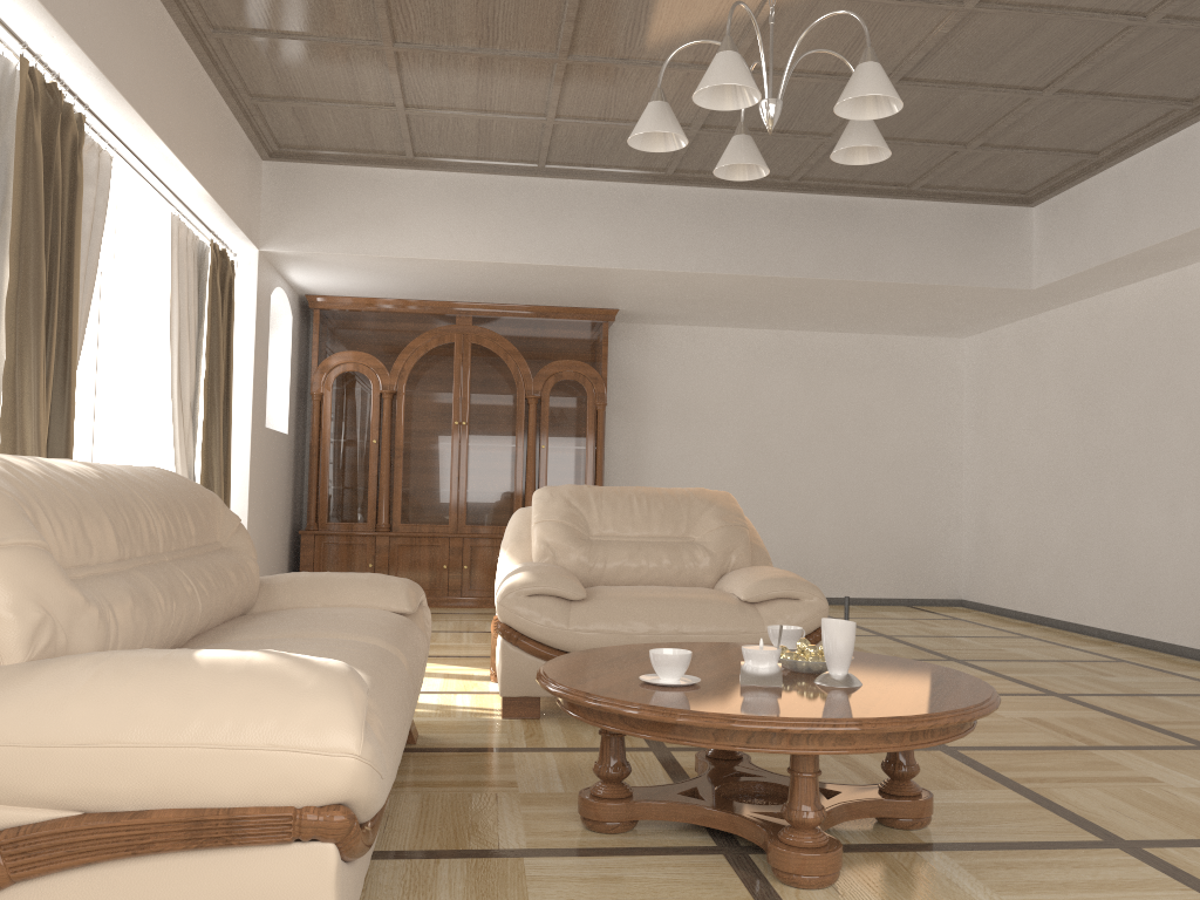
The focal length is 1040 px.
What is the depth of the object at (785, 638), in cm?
307.3
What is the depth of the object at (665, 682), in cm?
252.0
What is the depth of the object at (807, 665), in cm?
276.2
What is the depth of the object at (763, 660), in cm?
259.1
